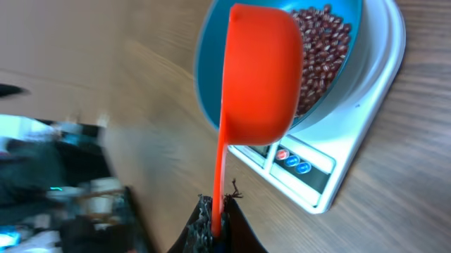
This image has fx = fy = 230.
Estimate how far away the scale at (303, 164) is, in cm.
21.6
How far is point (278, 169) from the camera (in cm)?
26.0
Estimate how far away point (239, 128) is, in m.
0.091
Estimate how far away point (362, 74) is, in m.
0.182
